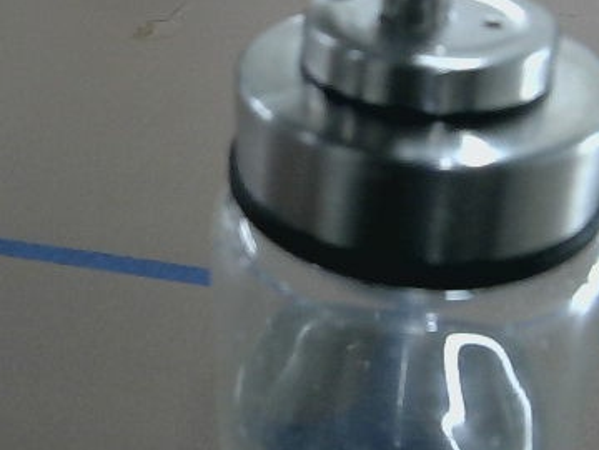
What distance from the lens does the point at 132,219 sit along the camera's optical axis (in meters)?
0.344

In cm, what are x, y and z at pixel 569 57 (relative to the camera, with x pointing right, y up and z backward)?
(3.5, 2.2, -10.0)

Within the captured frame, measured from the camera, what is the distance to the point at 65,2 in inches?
21.29

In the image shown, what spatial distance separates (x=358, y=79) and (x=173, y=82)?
14.71 inches

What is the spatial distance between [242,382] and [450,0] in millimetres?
66

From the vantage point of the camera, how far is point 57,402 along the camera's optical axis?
264mm

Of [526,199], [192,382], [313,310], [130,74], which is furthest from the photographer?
[130,74]

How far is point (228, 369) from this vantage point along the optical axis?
0.415ft

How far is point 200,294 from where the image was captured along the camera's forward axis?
12.06 inches

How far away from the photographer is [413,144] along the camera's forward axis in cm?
8.6

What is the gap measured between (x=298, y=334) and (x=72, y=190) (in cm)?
27.1

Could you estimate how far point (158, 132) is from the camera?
15.86 inches

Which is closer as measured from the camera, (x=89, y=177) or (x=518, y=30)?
(x=518, y=30)

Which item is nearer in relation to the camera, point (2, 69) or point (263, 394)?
point (263, 394)

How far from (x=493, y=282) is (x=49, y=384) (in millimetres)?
213

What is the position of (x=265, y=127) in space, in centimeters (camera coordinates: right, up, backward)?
(-0.4, 1.2, -9.1)

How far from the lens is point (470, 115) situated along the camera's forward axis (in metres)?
0.088

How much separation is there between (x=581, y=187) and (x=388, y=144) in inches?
0.98

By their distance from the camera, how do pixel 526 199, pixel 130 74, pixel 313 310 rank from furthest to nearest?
pixel 130 74 → pixel 313 310 → pixel 526 199

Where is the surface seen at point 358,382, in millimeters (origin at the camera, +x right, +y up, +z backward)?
(8, -22, -112)

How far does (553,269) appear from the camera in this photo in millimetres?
96

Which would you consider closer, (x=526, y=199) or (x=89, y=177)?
(x=526, y=199)
